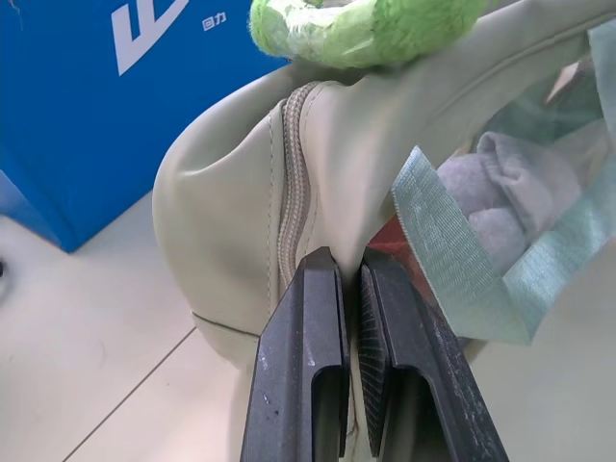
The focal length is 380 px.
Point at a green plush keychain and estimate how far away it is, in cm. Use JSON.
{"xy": [358, 33], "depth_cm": 9.9}
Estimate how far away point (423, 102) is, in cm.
10.9
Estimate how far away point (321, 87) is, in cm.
10.8
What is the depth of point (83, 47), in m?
0.23
